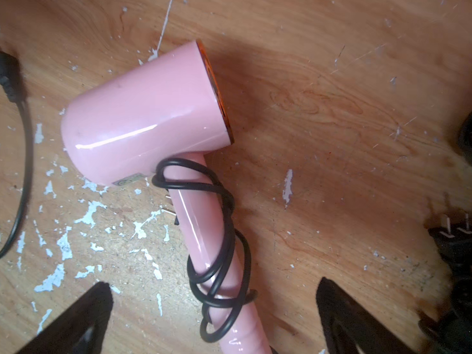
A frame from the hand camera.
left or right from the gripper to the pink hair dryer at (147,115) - Left.
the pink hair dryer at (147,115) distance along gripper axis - 7.6 cm.
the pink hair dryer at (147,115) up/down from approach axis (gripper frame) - 5.5 cm up.
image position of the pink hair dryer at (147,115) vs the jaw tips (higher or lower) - Higher.
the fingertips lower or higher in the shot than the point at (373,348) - Higher.
